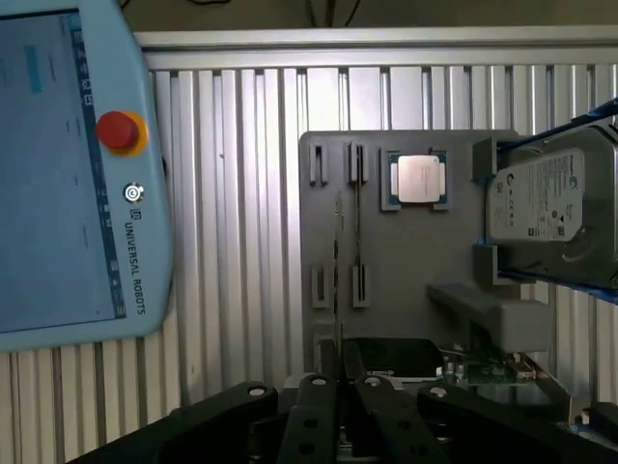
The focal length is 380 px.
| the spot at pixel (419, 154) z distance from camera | 35 centimetres |
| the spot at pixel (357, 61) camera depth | 36 centimetres |
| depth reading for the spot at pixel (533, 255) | 28 centimetres |
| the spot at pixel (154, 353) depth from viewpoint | 36 centimetres |
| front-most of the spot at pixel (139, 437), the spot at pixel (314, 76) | The spot at pixel (139, 437) |
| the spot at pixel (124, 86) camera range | 31 centimetres |
